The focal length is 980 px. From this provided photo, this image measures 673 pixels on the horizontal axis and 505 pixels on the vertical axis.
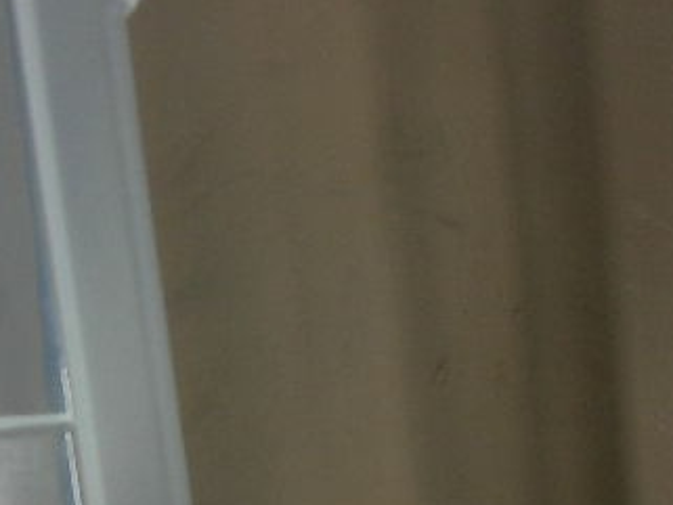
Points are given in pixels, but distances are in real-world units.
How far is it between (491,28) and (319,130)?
2.58 inches

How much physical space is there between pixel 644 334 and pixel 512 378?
4.8cm

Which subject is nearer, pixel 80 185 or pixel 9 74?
pixel 80 185

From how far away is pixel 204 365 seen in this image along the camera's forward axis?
0.324 meters

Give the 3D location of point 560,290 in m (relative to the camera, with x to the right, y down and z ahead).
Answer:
(0.076, 0.013, 0.330)

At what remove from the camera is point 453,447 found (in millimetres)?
329

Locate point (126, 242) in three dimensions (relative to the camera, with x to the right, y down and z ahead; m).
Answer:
(-0.034, -0.002, 0.157)

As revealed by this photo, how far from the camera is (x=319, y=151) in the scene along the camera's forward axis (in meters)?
0.326

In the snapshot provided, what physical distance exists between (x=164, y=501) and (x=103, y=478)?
0.40 inches

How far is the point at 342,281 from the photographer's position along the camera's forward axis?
326 millimetres

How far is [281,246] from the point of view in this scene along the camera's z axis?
0.325 metres

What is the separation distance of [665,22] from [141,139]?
0.177 meters

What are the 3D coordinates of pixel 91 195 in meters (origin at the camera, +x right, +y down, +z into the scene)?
(-0.039, -0.009, 0.156)

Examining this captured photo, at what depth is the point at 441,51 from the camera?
327 millimetres

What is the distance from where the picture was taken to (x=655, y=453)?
0.332m

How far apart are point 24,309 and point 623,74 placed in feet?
0.698

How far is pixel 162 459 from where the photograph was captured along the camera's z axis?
153 mm

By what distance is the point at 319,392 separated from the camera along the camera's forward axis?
326 millimetres

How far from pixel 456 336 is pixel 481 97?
0.080m
